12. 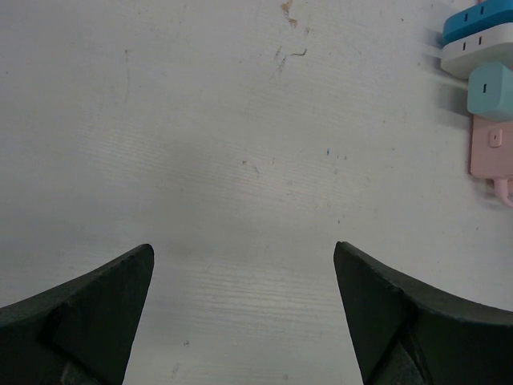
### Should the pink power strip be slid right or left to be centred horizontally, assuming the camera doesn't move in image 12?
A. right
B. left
B.

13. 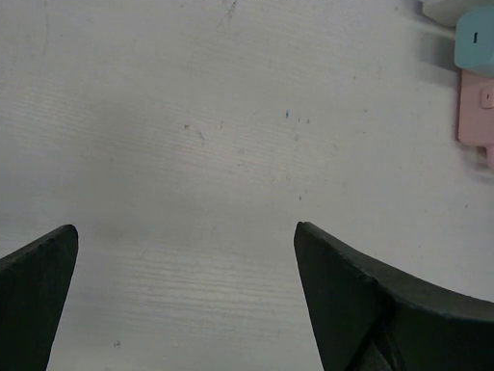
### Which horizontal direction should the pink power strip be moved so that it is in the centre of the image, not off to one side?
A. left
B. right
A.

